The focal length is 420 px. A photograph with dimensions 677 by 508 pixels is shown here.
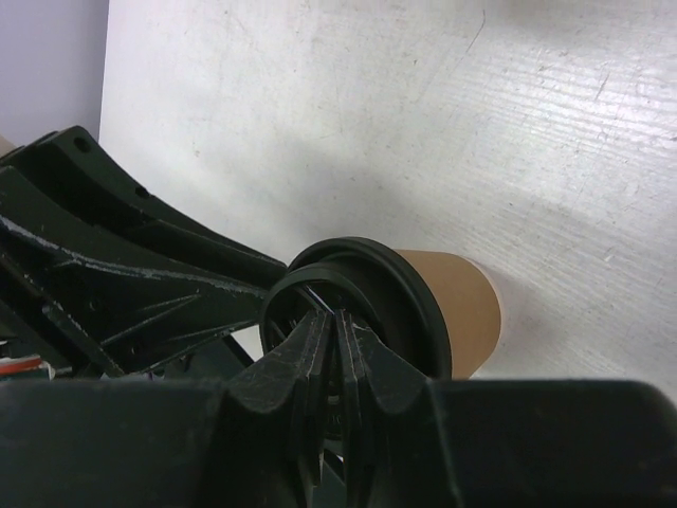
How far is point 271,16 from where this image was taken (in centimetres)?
32.2

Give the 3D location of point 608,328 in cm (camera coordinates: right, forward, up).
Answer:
(12.0, 18.1, -3.3)

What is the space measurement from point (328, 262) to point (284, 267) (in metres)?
0.050

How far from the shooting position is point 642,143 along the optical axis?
16.7cm

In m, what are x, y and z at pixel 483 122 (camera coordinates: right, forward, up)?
(0.076, 0.213, 0.067)

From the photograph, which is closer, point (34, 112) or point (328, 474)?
point (328, 474)

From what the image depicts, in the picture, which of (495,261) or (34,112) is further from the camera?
(34,112)

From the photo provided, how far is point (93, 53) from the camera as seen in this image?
584mm

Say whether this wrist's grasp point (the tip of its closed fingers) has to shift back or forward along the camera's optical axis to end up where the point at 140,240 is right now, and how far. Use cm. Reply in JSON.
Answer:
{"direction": "forward", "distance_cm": 4.1}

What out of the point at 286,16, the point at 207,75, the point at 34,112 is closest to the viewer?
the point at 286,16

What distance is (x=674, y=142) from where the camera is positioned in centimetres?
16.1

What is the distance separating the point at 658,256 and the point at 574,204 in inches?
1.50

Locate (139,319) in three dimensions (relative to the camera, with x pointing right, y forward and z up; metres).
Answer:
(-0.085, 0.179, -0.029)

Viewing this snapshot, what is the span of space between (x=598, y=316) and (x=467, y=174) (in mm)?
93

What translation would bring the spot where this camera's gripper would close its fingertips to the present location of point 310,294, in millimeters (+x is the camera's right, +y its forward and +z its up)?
(-7, 7, 3)

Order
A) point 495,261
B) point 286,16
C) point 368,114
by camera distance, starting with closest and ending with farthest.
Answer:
point 495,261 → point 368,114 → point 286,16

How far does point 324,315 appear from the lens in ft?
0.458

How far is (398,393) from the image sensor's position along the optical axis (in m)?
0.077

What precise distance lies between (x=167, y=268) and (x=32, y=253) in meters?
0.048

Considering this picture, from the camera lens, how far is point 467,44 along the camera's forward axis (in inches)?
8.47

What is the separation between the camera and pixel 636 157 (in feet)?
0.556

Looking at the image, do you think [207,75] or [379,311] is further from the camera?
[207,75]

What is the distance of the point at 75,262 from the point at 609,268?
0.720ft

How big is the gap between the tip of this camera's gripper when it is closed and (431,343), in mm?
38

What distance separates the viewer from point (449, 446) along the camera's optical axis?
33mm

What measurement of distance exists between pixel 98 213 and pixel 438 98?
0.596 feet

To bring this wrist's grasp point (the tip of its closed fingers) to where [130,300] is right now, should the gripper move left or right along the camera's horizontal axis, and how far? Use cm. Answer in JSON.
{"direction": "left", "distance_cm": 8.5}
